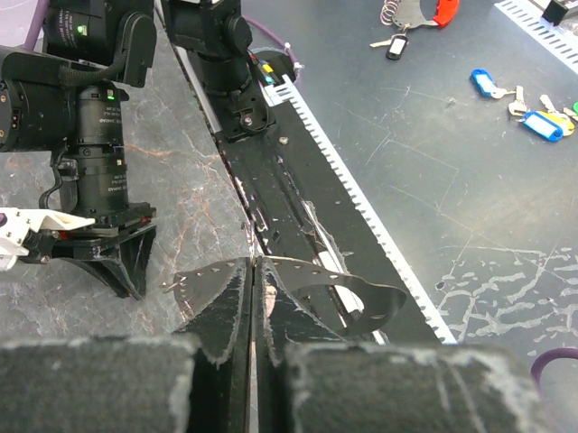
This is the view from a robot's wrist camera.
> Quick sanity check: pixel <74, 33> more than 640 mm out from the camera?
nope
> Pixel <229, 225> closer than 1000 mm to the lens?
yep
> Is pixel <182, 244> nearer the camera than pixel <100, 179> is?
nope
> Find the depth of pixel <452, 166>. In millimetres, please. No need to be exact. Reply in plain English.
The camera is separated from pixel <452, 166> by 470 mm.
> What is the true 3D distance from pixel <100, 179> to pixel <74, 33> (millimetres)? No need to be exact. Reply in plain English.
A straight line from pixel <100, 179> to pixel <74, 33> would be 112 mm long.
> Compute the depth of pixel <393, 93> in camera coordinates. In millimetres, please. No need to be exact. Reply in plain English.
Relative to the camera, pixel <393, 93> sits at a depth of 529 mm.
